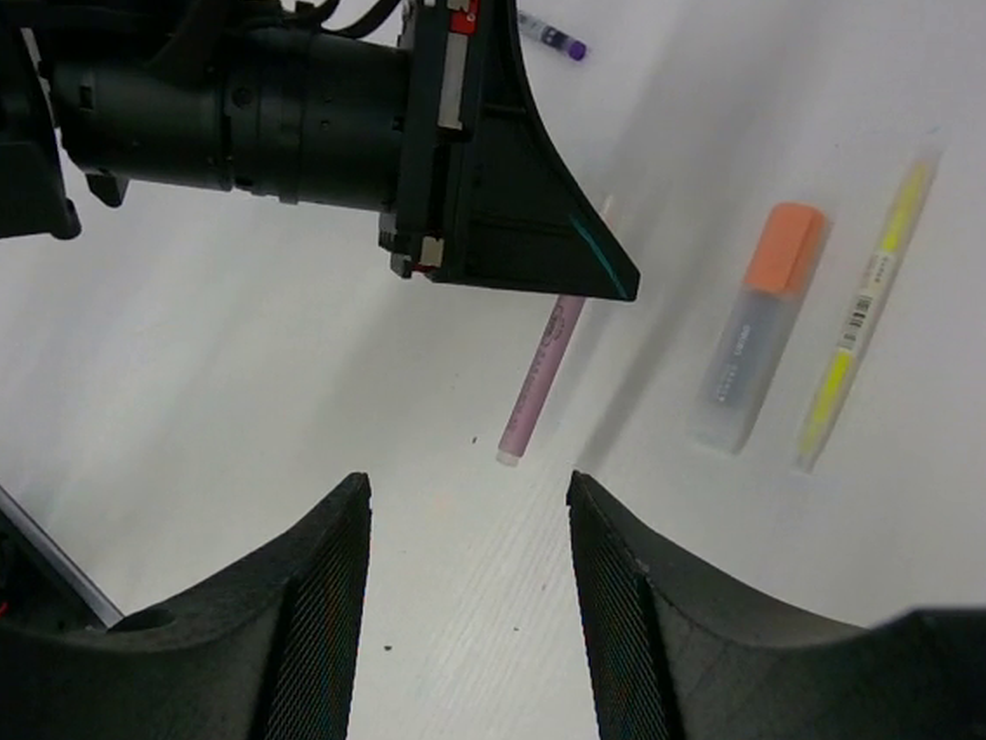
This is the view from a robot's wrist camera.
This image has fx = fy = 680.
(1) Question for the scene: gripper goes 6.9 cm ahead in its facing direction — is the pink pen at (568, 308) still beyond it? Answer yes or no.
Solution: yes
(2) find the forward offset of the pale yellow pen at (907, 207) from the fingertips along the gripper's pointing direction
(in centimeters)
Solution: 17 cm
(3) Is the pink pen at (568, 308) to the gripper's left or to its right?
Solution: right
